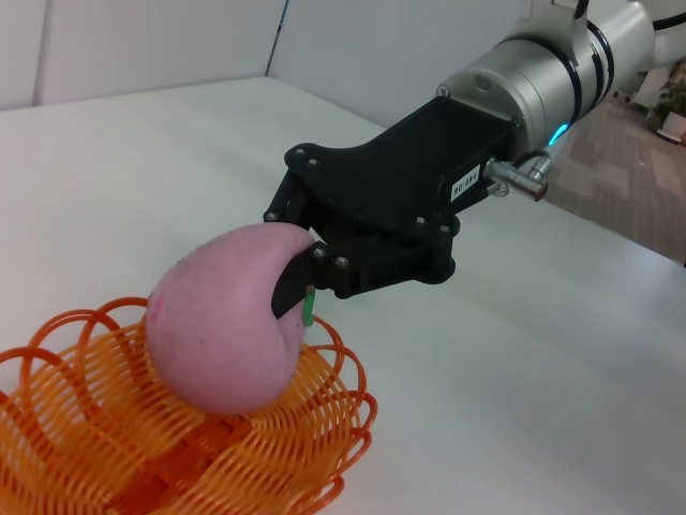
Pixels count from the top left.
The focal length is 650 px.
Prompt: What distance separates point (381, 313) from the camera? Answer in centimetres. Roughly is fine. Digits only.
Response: 42

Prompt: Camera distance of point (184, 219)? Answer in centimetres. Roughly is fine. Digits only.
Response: 44

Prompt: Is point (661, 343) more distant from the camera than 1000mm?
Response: no

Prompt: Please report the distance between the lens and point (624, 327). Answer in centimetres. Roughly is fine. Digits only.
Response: 53

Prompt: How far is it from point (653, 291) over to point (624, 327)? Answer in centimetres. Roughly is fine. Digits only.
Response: 12

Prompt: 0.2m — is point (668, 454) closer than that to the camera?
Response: no

